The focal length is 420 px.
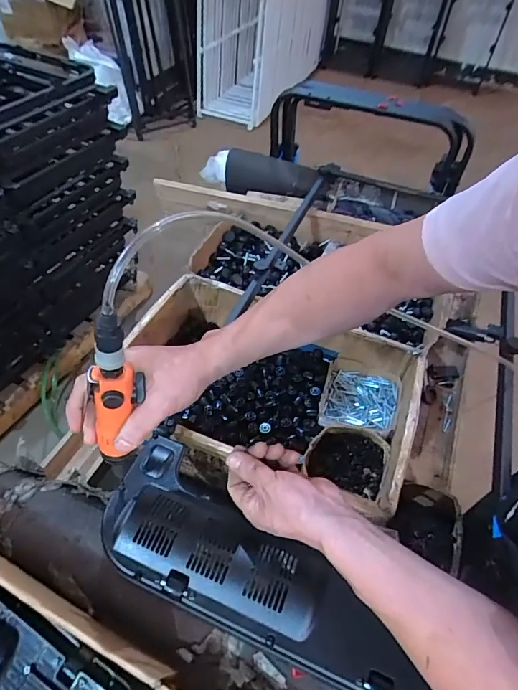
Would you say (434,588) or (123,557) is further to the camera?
(123,557)

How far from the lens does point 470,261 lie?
376mm

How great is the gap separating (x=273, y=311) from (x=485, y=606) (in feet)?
1.11

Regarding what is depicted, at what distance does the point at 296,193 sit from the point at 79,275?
1116 mm

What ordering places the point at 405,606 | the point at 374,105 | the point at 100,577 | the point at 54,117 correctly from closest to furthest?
the point at 405,606
the point at 100,577
the point at 374,105
the point at 54,117

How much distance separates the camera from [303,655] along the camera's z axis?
440mm

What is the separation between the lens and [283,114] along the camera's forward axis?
1.10m

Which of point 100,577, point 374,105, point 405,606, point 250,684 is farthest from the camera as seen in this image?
point 374,105

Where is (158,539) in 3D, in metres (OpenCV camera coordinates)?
(-0.118, 0.228, 0.496)

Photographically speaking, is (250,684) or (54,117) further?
(54,117)

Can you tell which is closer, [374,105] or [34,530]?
[34,530]

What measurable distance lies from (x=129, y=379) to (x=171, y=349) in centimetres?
6.4

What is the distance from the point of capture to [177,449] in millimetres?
574

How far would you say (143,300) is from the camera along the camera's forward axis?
200.6 centimetres

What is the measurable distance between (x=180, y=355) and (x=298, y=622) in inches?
12.30

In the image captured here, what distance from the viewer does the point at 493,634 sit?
0.36 metres

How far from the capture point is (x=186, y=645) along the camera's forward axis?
0.48m

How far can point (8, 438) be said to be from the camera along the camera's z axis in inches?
57.02

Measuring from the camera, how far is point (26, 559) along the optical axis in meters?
0.53

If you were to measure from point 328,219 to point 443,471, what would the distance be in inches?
25.22

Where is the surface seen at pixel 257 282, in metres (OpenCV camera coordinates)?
(-0.002, -0.122, 0.820)

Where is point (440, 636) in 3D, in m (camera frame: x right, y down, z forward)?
(0.155, 0.249, 0.360)

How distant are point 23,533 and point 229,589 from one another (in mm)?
279
